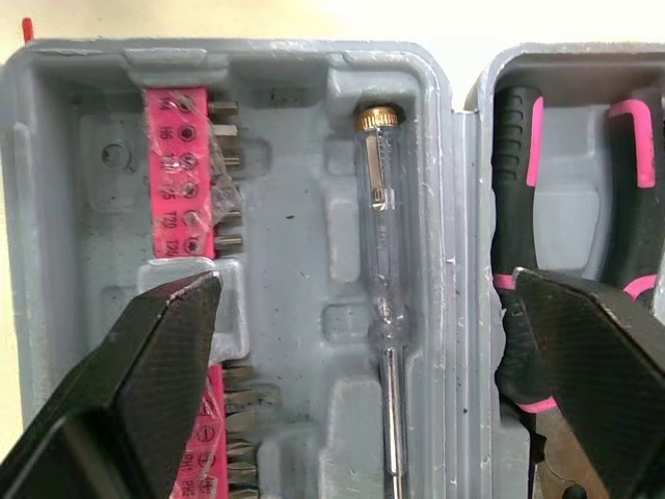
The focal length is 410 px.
Looking at this photo, what's the depth of the pink bit strip at (186,167)? In centimetres, please.
11.2 centimeters.
How far is pixel (265,163) to the pink bit strip at (186,167)? In centimetres, please.
2.4 centimeters.
How far into the scene is pixel (371,381), counting from the camera? In centimetres, please.
12.3 centimeters.
Camera-to-pixel (515,419) range? In centimetres, please.
12.8 centimeters.
Please report the distance between the lens and pixel (602,114). In centimetres, please.
13.1 centimeters.
